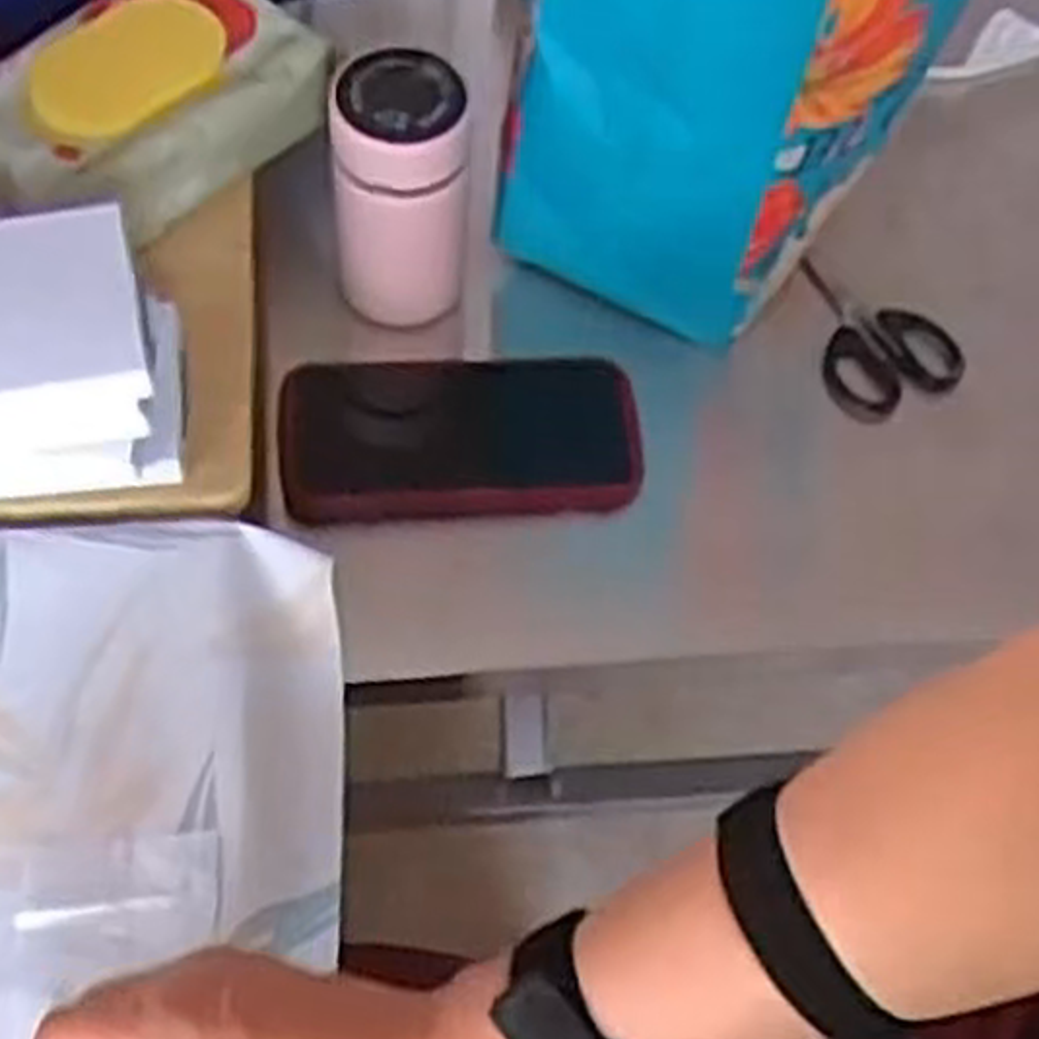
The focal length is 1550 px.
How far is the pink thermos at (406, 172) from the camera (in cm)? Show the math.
Edges: (397, 47), (397, 332)
Actual span across the view ≈ 13.6 cm
Span in pixels = 332 − 47 = 285 px
Depth = focal length × actual span ÷ span in pixels = 1550 × 13.6 ÷ 285 = 74.0 cm
